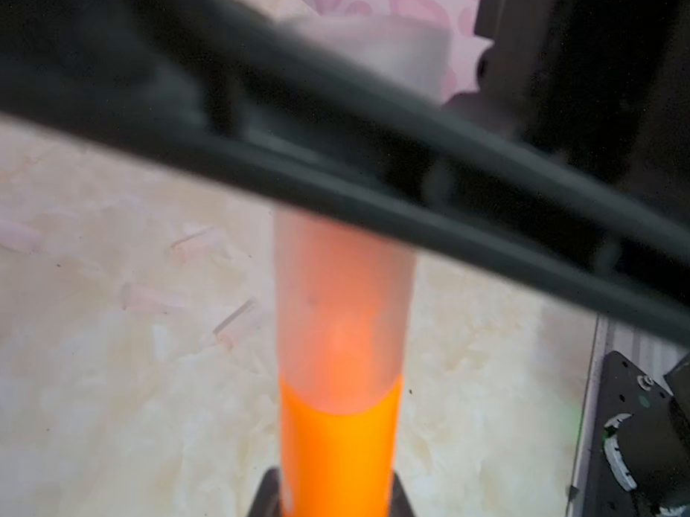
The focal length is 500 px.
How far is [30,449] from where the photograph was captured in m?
0.25

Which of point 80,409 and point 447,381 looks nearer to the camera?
point 80,409

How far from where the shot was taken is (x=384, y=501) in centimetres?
7.2

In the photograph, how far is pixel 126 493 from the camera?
26.3cm

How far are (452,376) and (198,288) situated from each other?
0.667ft

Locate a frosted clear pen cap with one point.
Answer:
[342,308]

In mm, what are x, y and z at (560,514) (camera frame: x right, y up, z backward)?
(152, -167, -377)

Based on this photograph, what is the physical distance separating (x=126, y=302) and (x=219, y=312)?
5.9 centimetres

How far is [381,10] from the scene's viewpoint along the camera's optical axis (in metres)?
0.65

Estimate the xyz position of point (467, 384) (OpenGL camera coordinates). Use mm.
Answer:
(94, -90, -403)

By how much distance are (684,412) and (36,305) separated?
409 millimetres

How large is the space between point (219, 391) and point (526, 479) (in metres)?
0.23

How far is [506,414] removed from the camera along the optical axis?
403mm

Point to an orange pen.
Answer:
[339,445]

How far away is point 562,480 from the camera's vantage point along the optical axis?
0.39m

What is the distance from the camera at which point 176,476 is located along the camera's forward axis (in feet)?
0.91

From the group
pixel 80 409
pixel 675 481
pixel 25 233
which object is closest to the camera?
pixel 80 409

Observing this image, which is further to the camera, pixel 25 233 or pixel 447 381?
pixel 447 381

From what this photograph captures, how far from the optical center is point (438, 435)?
0.36 m
